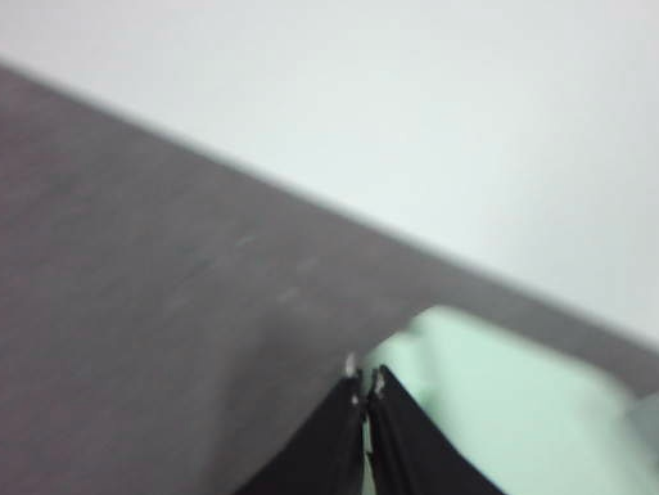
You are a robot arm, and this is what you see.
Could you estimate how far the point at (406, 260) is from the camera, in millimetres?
Around 713 mm.
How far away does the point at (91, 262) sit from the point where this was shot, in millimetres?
Around 419 mm.
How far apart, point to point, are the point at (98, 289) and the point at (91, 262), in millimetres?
Around 32 mm.
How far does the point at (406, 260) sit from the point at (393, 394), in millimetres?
Around 614 mm.
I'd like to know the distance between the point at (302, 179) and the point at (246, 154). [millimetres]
Around 74 mm.
